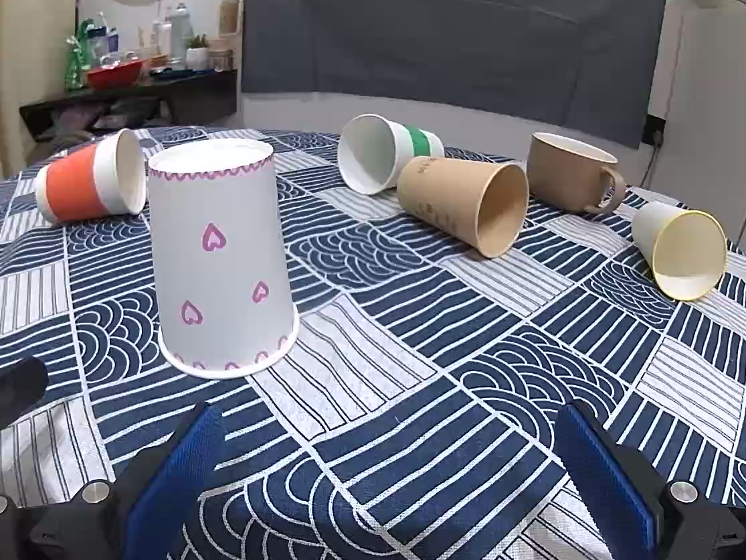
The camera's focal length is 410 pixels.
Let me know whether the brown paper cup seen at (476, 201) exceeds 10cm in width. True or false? false
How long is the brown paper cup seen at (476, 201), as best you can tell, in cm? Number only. 10
